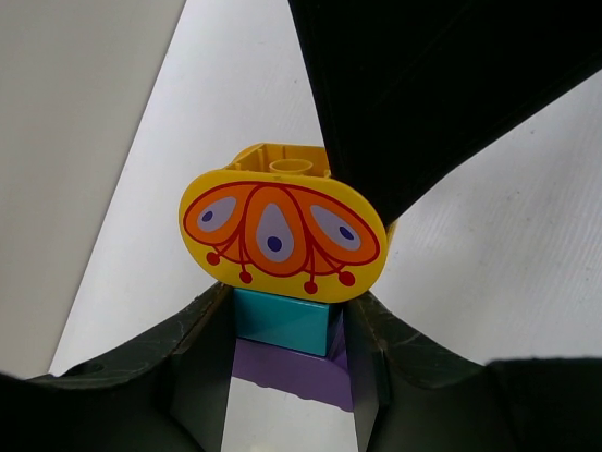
What's the depth to the point at (x=243, y=391) in mm?

383

What's the depth to the point at (x=136, y=77) in mm?

445

What's the depth to the point at (x=1, y=41) in mm?

333

What's the depth to the point at (x=49, y=239) in mm?

428

What's the depth to the point at (x=152, y=162) in mm?

452

What's the depth to the point at (x=235, y=405) in mm?

385

